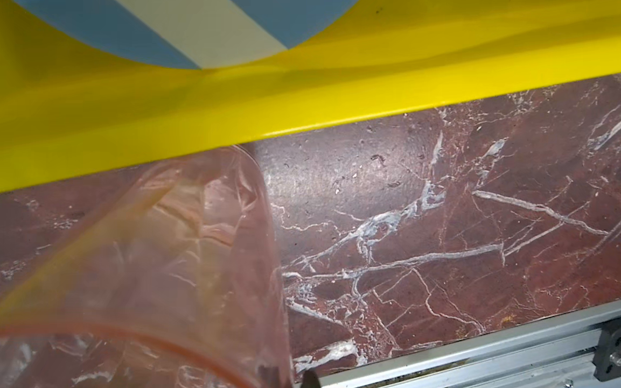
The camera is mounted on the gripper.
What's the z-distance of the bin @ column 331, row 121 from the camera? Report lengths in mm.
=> 116 millimeters.
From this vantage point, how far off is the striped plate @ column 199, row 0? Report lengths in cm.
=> That's 14.4 centimeters.
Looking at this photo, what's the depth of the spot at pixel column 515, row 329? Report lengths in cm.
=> I'd estimate 34.6 centimeters.
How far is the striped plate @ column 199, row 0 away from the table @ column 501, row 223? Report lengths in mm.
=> Estimated: 257 millimeters.
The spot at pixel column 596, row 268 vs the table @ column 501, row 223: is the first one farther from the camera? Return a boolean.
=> true
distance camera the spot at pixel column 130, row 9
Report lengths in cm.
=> Maybe 13.9 centimeters.
